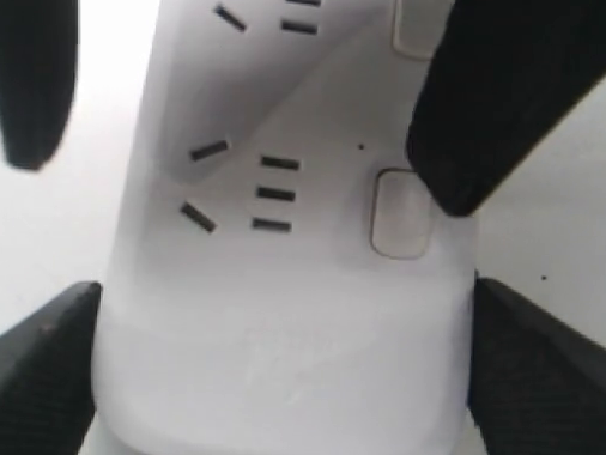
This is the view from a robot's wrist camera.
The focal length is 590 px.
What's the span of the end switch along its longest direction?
1.7 centimeters
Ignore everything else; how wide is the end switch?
1.2 centimeters
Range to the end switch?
10.9 centimeters
